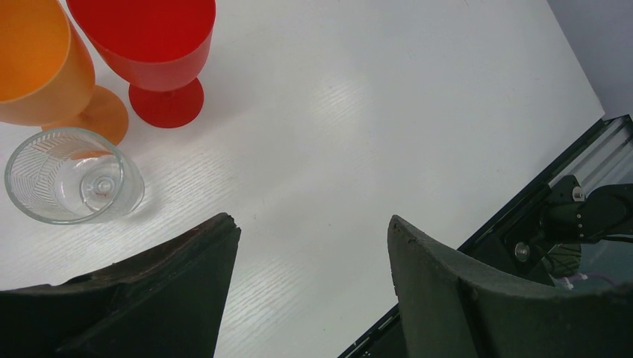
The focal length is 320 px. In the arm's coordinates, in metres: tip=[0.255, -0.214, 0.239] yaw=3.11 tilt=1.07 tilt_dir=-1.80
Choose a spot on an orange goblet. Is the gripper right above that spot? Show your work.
Orange goblet: at (51, 97)
Spot straight below the gripper: (251, 225)
Error right in the picture ~ -0.136 m
Error up in the picture ~ 0.072 m
Picture right, in the arm's axes = (cos(yaw), sin(yaw)) = (cos(3.11), sin(3.11)) = (-1.000, 0.032)
Picture up, in the arm's axes = (-sin(yaw), cos(yaw)) = (-0.032, -1.000)
Move = error right * picture right + error up * picture up = -0.136 * (-1.000, 0.032) + 0.072 * (-0.032, -1.000) = (0.134, -0.076) m
Goal = tip + move = (0.255, -0.214) + (0.134, -0.076) = (0.389, -0.290) m
Distance to move = sqrt(0.134**2 + (-0.076)**2) = 0.154 m
Lined up (within 0.02 m)? 0.154 >= 0.02, so no
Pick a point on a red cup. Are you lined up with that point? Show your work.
Red cup: at (148, 35)
Spot straight below the gripper: (251, 225)
Error right in the picture ~ -0.089 m
Error up in the picture ~ 0.119 m
Picture right, in the arm's axes = (cos(yaw), sin(yaw)) = (cos(3.11), sin(3.11)) = (-1.000, 0.032)
Picture up, in the arm's axes = (-sin(yaw), cos(yaw)) = (-0.032, -1.000)
Move = error right * picture right + error up * picture up = -0.089 * (-1.000, 0.032) + 0.119 * (-0.032, -1.000) = (0.085, -0.122) m
Goal = tip + move = (0.255, -0.214) + (0.085, -0.122) = (0.340, -0.336) m
Distance to move = sqrt(0.085**2 + (-0.122)**2) = 0.149 m
Lined up (within 0.02 m)? 0.149 >= 0.02, so no
